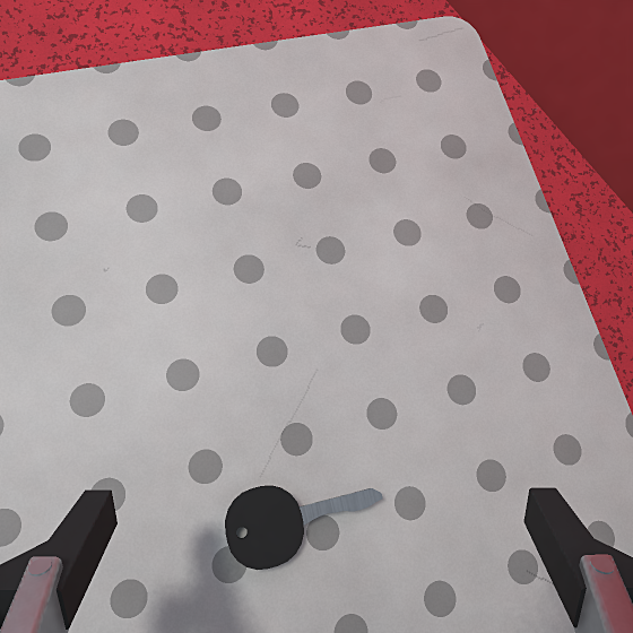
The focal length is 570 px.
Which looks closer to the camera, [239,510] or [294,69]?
[239,510]

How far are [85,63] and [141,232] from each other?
0.082m

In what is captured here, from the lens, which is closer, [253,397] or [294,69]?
[253,397]

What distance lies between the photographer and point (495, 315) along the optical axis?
0.782ft

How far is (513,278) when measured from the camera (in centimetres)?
24.4

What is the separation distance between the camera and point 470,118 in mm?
261

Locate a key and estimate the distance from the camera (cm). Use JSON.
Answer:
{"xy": [279, 522], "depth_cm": 20.2}

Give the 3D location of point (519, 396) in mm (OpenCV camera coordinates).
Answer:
(83, 33, 231)

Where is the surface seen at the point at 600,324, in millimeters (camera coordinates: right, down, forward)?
(125, 4, 248)

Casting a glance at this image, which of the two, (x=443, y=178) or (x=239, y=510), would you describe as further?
(x=443, y=178)

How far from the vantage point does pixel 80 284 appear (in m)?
0.216

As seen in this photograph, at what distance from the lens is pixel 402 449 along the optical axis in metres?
0.219

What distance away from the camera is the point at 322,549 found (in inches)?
8.08

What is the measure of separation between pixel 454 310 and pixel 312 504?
0.097 metres

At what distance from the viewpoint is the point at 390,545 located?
209mm

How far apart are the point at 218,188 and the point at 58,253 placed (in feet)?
0.222

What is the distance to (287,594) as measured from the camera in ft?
0.655

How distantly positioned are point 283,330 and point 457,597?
0.118 meters
